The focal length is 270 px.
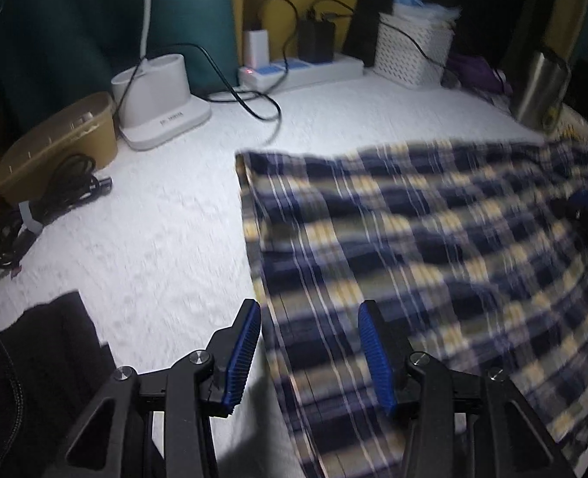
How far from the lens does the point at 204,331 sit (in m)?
0.130

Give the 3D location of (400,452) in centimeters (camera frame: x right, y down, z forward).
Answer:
(4.6, 9.8, 8.5)

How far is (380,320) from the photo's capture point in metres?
0.097

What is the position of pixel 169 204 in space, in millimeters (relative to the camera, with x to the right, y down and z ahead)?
(-95, -26, 185)

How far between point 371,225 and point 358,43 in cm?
37.9

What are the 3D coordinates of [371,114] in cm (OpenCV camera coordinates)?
(8.9, -14.6, 27.7)

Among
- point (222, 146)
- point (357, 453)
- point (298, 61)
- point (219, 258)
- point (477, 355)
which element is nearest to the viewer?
point (357, 453)

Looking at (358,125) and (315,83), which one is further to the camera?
(315,83)

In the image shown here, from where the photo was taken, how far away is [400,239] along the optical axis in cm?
15.5

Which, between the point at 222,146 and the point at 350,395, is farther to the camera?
the point at 222,146

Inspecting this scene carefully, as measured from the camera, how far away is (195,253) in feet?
0.524

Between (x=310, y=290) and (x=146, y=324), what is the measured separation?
0.317 ft

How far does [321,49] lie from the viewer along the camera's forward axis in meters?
0.308

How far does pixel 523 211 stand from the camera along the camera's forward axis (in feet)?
0.545

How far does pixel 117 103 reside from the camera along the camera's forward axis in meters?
0.213

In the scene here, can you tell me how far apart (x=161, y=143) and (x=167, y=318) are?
7.34 inches

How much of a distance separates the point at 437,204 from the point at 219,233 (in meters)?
0.154

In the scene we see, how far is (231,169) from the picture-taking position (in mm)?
210

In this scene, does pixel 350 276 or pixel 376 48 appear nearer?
pixel 350 276

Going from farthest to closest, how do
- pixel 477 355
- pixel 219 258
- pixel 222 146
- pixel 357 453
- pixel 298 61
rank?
pixel 298 61 → pixel 222 146 → pixel 219 258 → pixel 477 355 → pixel 357 453

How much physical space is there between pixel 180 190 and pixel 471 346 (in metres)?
0.226

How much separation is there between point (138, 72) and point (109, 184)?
13.1 cm

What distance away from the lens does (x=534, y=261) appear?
0.459ft
